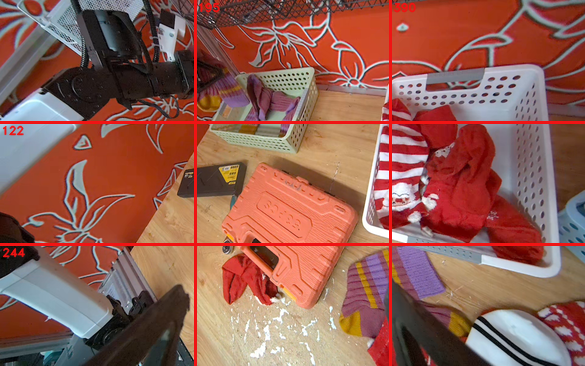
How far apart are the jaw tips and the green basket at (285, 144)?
439 mm.
